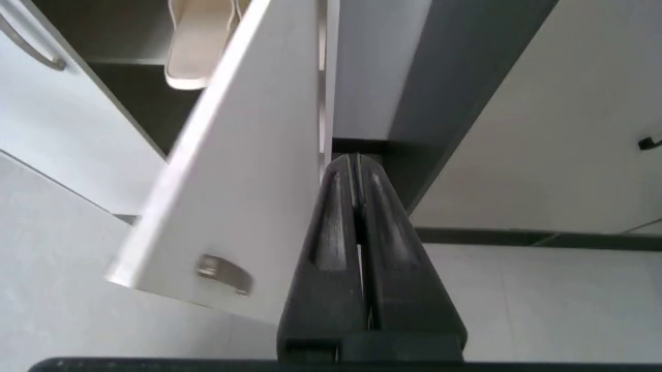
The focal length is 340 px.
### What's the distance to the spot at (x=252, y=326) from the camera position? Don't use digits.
Ninety-three centimetres.

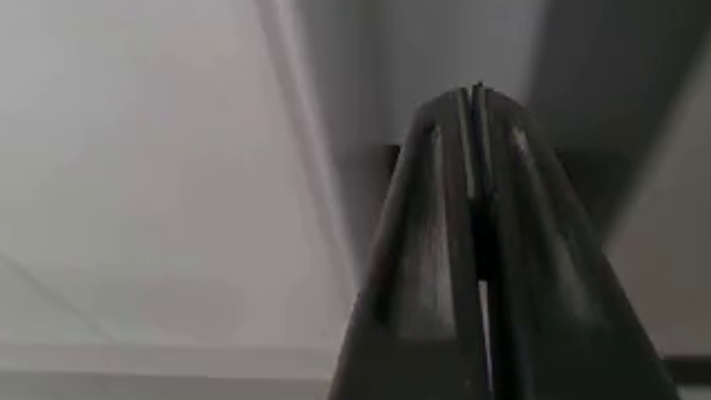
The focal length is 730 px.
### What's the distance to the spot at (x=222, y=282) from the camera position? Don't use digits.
Seventy-three centimetres.

